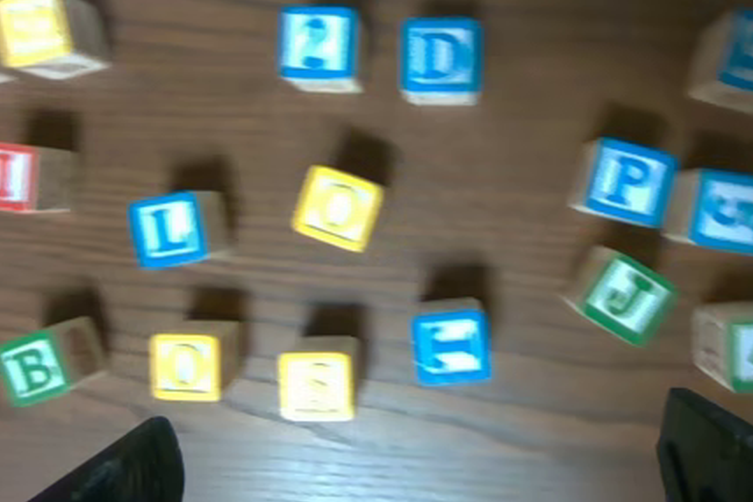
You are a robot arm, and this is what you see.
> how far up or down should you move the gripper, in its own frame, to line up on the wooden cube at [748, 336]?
Down by 6.0 centimeters
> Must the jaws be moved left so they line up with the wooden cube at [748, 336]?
No
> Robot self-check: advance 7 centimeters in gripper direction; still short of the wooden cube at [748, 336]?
Yes
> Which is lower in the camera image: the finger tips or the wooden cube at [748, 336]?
The finger tips
